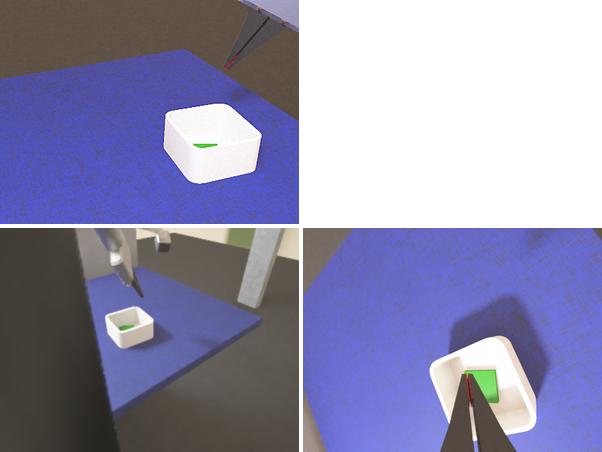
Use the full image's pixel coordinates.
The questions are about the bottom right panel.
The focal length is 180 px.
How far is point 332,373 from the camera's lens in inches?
16.31

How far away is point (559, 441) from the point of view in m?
0.222

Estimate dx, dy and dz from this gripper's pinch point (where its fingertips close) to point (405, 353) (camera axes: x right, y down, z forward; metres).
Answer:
(-0.095, -0.005, 0.180)

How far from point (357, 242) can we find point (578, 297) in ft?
1.295

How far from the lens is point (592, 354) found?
0.666ft

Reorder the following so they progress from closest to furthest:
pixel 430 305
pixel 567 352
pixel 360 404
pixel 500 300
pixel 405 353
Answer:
pixel 567 352 → pixel 500 300 → pixel 430 305 → pixel 405 353 → pixel 360 404

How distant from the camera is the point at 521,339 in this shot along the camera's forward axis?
23.4 cm

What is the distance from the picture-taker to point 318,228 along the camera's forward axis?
1.862 meters

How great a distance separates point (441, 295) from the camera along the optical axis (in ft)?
0.919

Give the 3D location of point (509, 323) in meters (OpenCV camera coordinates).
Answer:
(0.077, -0.022, 0.240)

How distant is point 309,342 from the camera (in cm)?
44.6

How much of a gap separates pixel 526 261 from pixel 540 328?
8.8cm

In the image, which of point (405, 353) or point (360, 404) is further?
point (360, 404)

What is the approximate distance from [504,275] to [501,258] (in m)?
0.023

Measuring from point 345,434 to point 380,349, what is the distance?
0.234m

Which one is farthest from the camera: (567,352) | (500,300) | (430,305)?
(430,305)

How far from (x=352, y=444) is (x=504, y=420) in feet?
1.194

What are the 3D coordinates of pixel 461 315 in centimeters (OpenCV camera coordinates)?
(1.4, -3.7, 26.8)

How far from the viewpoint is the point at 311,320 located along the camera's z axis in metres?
0.436

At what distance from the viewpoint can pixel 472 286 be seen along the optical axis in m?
0.258

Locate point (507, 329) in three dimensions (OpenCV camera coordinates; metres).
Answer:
(0.075, -0.014, 0.241)

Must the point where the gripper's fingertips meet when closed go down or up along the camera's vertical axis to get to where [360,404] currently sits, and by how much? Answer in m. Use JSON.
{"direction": "down", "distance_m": 0.109}

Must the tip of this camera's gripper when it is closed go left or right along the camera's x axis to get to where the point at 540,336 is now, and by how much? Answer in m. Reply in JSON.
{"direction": "right", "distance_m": 0.101}

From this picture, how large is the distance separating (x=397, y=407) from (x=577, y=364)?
0.298 meters

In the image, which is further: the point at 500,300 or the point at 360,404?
the point at 360,404

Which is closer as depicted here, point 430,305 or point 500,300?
point 500,300

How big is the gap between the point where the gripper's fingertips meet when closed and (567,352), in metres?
0.149
